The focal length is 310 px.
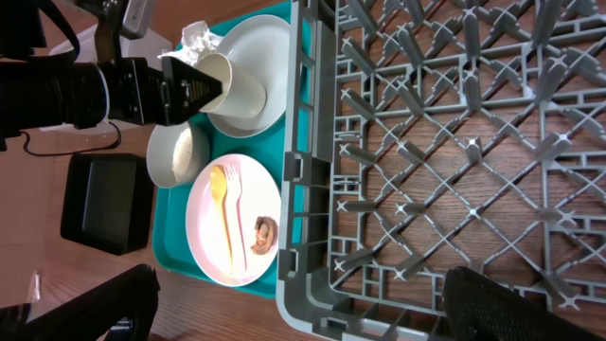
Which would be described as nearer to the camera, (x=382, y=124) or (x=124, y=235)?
(x=382, y=124)

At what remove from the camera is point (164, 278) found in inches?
21.13

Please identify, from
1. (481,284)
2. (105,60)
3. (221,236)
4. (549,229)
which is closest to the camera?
(481,284)

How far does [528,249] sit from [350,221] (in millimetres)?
167

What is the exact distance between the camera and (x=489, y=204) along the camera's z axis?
285 mm

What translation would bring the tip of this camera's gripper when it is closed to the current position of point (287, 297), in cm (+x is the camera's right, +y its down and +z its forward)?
(-1.2, 8.8, 19.8)

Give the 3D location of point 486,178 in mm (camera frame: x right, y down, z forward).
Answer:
(178, 9, 292)

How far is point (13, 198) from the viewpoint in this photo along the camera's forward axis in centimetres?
77.2

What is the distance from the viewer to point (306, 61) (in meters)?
0.328

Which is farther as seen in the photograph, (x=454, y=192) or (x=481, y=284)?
(x=454, y=192)

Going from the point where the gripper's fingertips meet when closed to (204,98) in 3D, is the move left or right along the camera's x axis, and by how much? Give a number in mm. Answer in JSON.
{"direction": "left", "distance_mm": 105}

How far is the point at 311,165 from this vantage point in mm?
331

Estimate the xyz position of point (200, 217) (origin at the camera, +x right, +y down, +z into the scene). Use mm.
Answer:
(-159, 77, 488)

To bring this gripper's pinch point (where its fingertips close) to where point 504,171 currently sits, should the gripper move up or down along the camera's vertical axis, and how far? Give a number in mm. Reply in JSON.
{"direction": "up", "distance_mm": 32}

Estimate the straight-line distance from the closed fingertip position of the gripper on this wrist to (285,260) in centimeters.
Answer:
21.2

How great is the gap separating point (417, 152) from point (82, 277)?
0.757m

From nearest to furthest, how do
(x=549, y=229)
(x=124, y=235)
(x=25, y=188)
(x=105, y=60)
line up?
(x=549, y=229), (x=105, y=60), (x=124, y=235), (x=25, y=188)

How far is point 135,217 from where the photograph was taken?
551 mm

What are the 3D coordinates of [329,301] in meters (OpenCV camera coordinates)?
(0.031, 0.140, 0.324)

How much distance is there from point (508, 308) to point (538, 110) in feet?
0.920

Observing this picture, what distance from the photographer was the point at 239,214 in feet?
1.484

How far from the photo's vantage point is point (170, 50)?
23.56 inches

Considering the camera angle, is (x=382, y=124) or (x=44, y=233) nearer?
(x=382, y=124)

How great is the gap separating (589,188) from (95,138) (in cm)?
86.4

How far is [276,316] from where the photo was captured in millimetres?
411

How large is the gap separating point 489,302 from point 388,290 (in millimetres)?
278

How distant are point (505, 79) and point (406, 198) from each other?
14.7 centimetres
